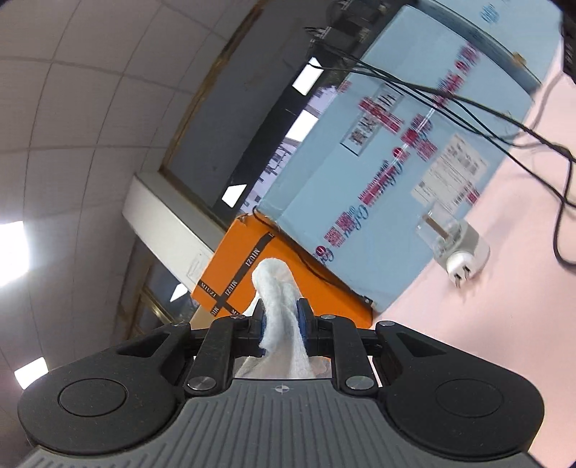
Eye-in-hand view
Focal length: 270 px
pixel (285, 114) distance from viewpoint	3581mm
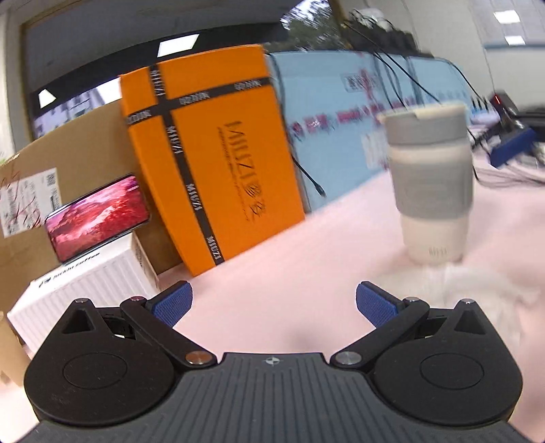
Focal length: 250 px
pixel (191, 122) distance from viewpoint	290mm
